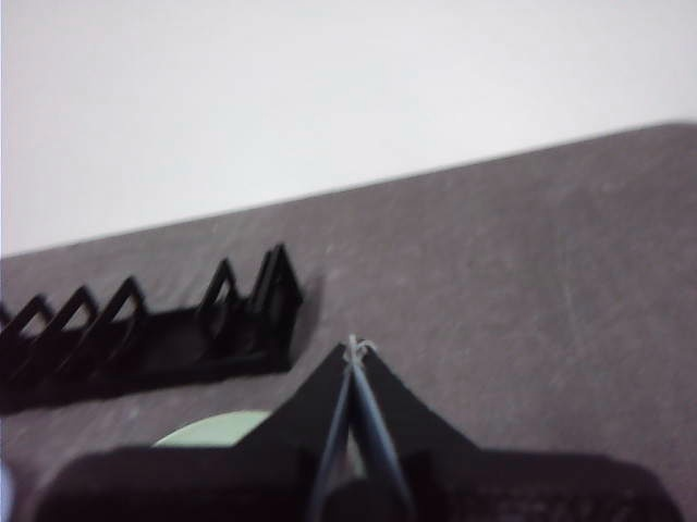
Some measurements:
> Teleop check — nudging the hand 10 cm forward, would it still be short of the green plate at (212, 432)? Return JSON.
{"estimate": true}
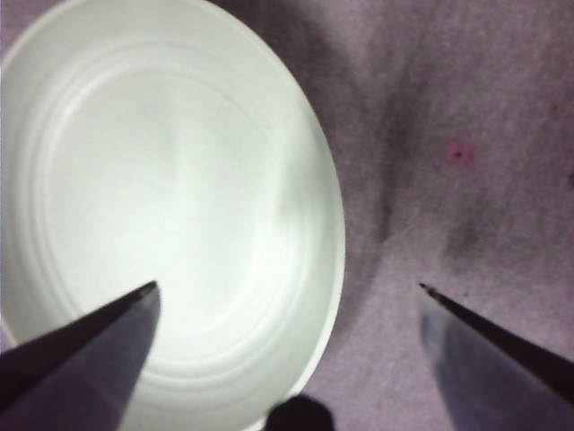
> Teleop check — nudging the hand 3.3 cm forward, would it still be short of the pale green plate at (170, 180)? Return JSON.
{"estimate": true}
